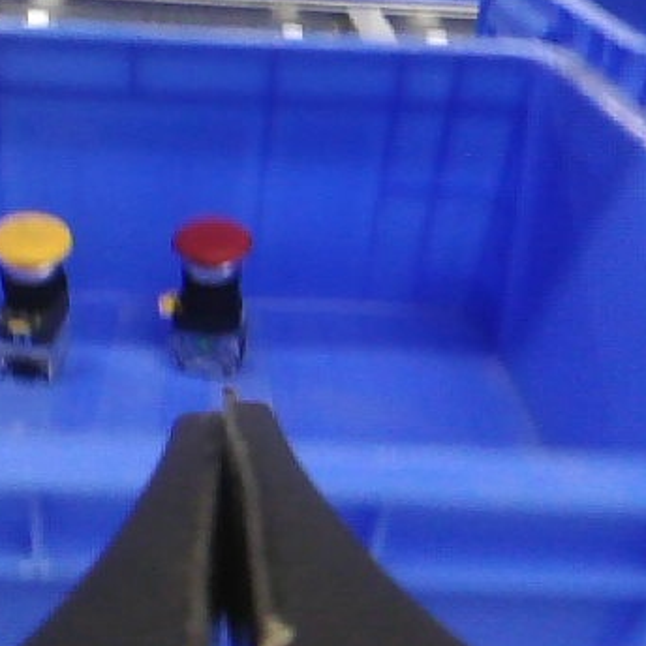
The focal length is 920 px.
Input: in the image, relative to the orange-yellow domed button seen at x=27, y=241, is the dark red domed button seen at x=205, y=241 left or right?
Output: right
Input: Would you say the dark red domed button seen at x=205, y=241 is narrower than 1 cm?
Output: no
